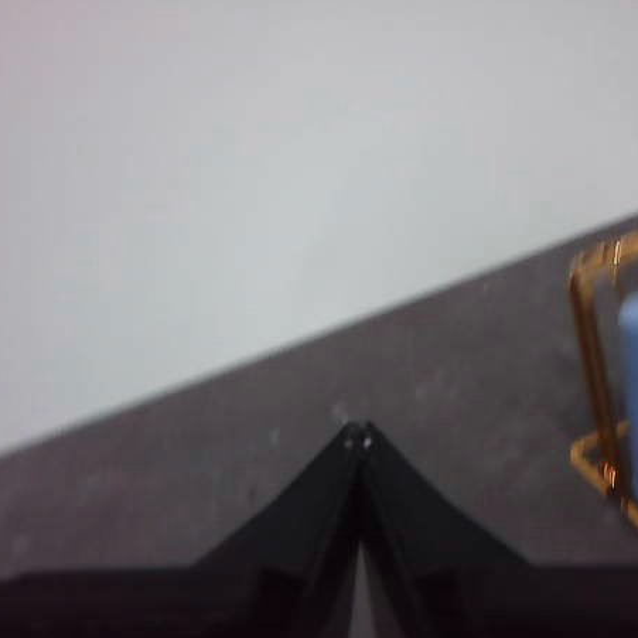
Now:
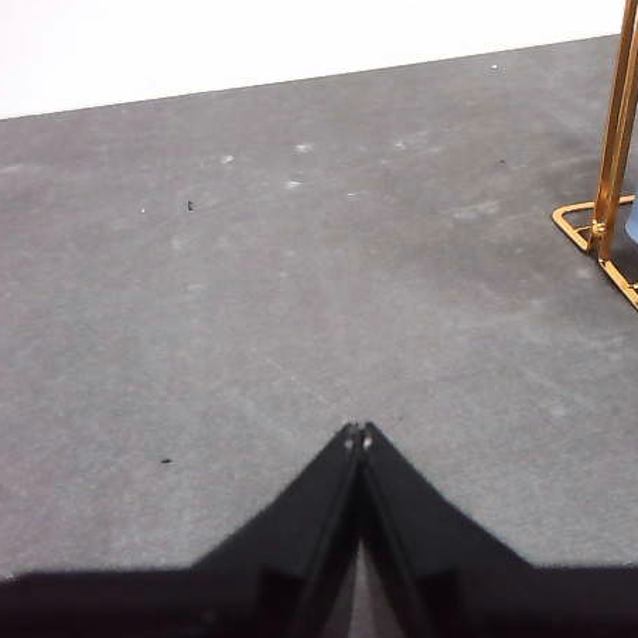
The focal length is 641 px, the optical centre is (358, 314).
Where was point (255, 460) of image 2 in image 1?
out of view
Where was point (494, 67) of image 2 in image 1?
[484, 288]
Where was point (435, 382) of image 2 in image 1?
out of view
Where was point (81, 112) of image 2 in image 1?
[139, 403]
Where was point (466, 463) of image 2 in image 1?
out of view
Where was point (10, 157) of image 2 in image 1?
[88, 467]
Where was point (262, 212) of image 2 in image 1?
hidden
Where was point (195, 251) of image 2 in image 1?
hidden
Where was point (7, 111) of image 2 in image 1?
[77, 416]
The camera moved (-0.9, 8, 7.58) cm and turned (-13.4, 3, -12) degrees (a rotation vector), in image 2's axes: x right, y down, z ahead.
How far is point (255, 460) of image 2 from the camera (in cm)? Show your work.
Match in image 1: out of view, so can't triangulate
Estimated depth ≈ 26.8 cm
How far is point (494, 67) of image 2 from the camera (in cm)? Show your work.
Match in image 1: (484, 288)
Lens distortion: small
With the camera's turn undone = (484, 288) rotated by (13.4, -3, 12) degrees = (472, 160)
Shift in y = 160 − 67 = 93 px
Pixels from centre = 160 − 314 = -154 px
Depth = (focal length × move down − pixels from centre × move ahead) / shift = (641 × 8 − (-154) × 7.58) / 93 = (5128 − (-1167.32)) / 93 = 6295.32 / 93 = 67.7 cm
